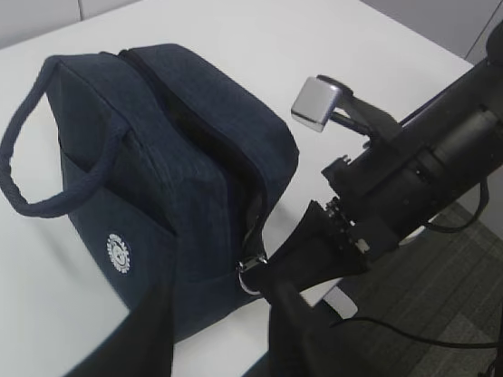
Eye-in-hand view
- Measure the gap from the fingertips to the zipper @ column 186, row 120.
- 21.1cm from the fingertips.
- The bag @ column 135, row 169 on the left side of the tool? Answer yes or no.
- Yes.
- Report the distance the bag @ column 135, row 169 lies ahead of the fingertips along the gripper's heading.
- About 18.6cm.
